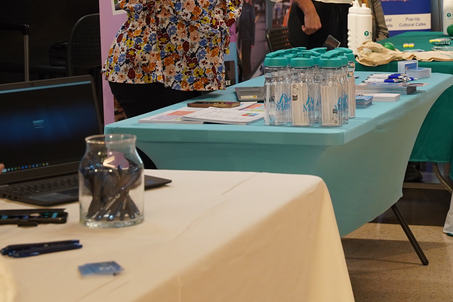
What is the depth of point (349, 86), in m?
5.011
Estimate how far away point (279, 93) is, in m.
5.054
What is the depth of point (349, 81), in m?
5.011
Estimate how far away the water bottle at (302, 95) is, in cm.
495.8
